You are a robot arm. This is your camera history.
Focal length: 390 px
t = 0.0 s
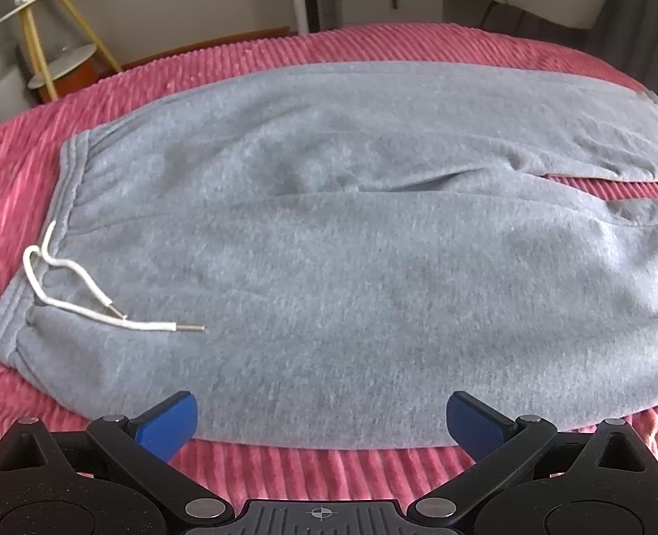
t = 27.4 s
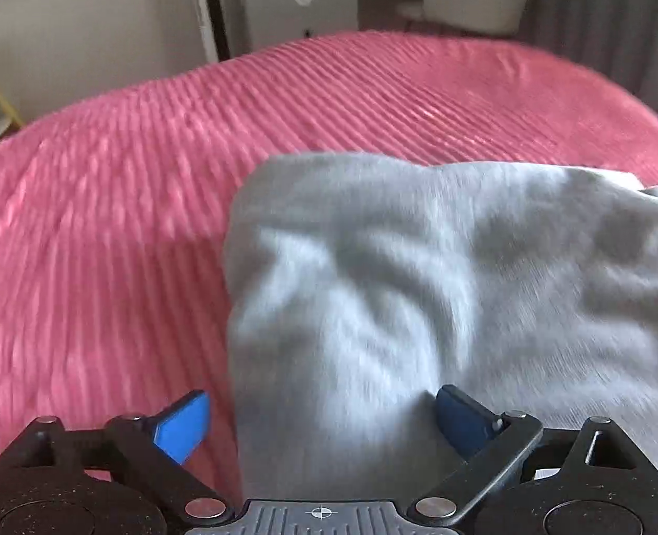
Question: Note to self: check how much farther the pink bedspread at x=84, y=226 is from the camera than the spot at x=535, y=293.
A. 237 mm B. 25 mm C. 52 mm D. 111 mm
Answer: D. 111 mm

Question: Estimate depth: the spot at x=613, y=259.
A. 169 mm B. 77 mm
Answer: A. 169 mm

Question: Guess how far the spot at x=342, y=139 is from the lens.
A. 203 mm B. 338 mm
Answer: B. 338 mm

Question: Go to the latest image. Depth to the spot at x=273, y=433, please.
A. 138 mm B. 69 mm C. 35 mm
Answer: A. 138 mm

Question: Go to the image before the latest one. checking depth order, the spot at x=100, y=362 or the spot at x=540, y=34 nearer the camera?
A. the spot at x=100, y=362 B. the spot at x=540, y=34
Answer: A. the spot at x=100, y=362

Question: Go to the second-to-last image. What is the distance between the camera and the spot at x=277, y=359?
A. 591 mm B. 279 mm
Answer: B. 279 mm

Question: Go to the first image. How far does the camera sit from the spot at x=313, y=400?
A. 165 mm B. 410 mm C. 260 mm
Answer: C. 260 mm

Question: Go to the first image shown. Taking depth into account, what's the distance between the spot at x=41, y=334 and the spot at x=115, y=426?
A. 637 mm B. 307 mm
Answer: B. 307 mm

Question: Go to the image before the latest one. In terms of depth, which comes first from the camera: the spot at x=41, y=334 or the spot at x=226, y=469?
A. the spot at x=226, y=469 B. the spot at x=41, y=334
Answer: A. the spot at x=226, y=469

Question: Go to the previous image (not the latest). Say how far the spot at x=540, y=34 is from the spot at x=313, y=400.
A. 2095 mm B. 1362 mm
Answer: A. 2095 mm

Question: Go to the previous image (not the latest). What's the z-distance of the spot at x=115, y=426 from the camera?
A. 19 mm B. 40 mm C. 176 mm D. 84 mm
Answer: D. 84 mm

